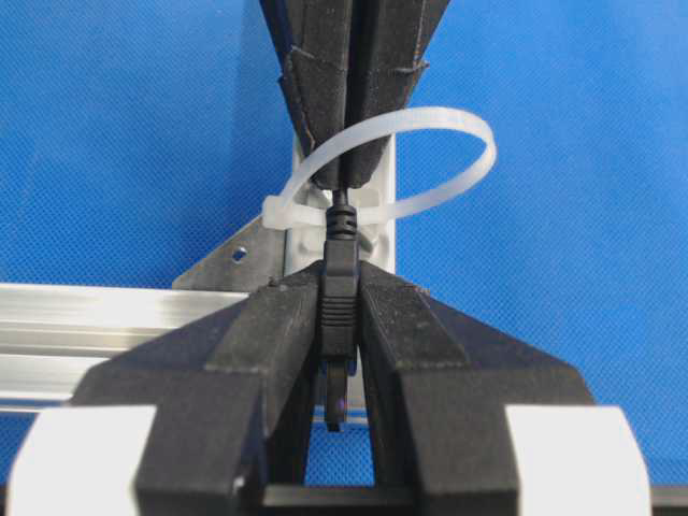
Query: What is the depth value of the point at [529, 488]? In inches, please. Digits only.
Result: 2.4
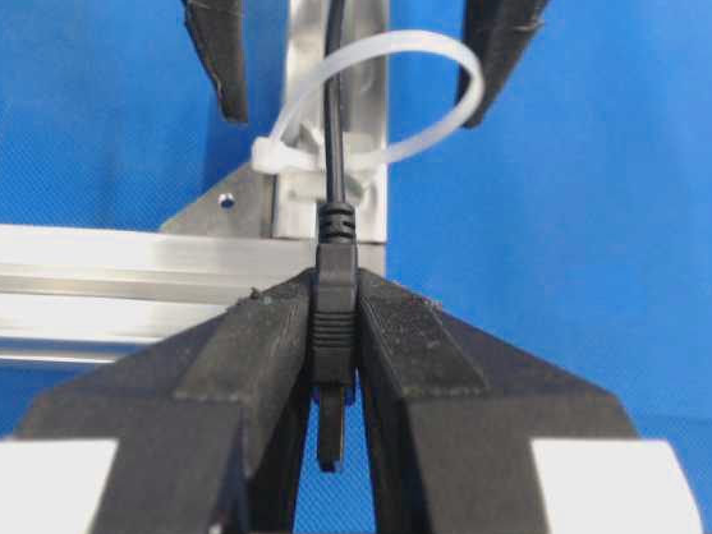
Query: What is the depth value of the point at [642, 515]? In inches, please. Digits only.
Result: 2.5
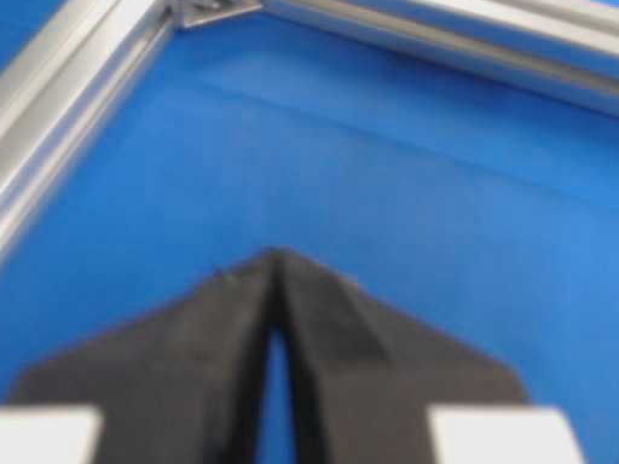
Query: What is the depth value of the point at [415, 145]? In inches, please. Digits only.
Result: 10.8
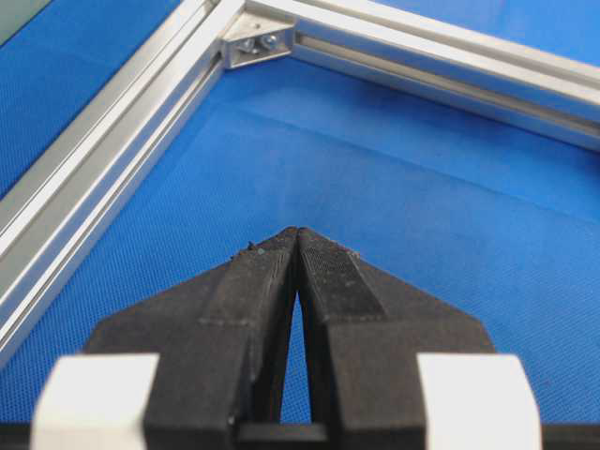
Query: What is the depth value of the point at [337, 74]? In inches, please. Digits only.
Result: 12.0
